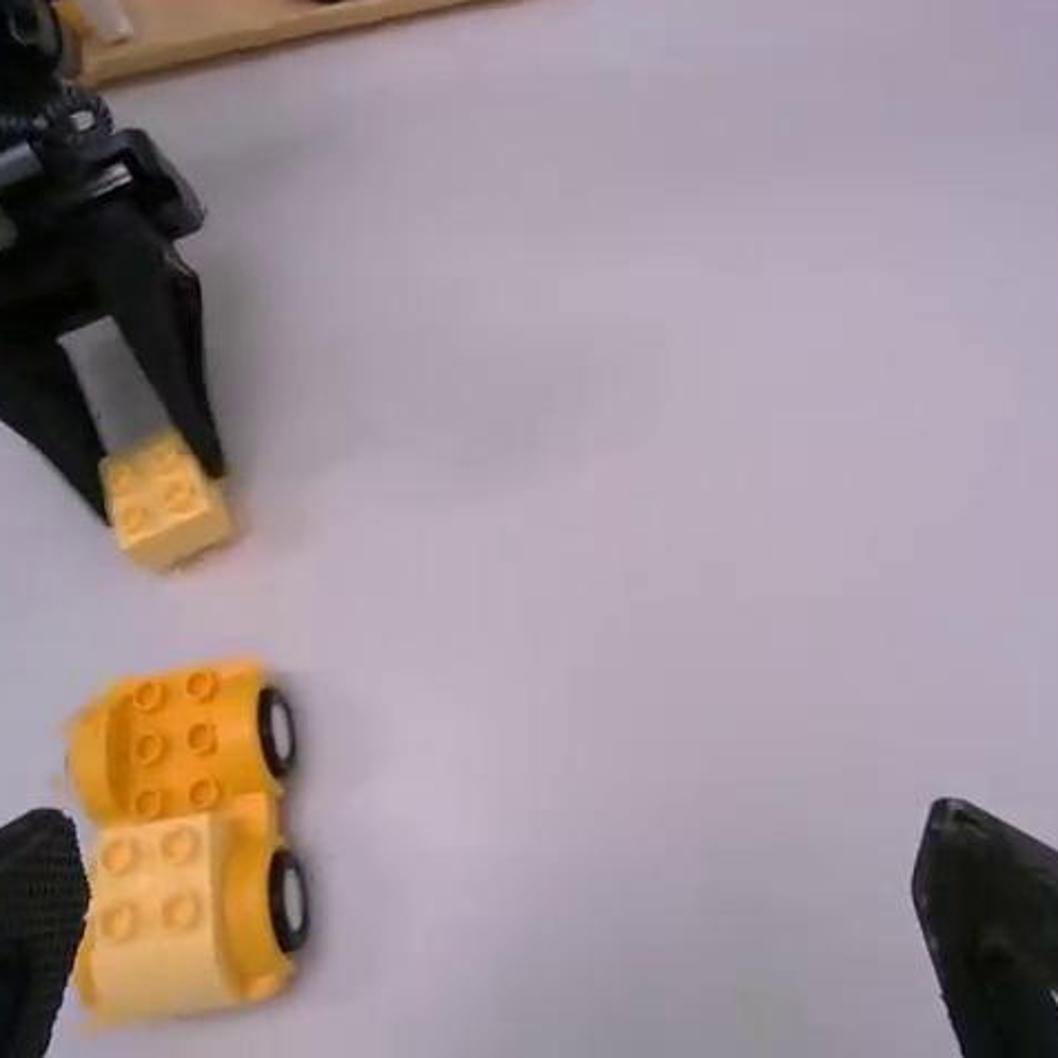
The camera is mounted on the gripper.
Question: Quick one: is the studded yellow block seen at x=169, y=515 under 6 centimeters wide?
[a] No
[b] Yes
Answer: b

